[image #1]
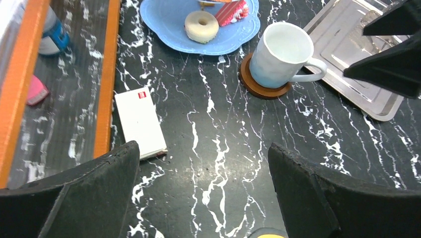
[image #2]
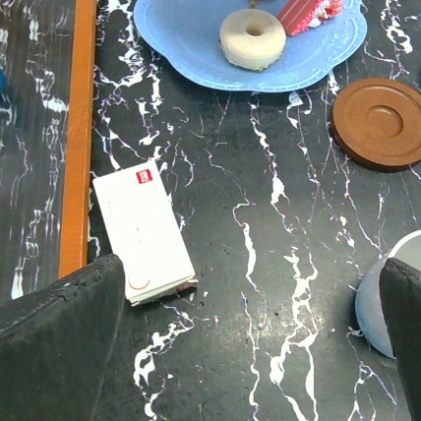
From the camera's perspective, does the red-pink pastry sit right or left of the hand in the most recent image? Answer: right
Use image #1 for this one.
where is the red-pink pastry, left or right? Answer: left
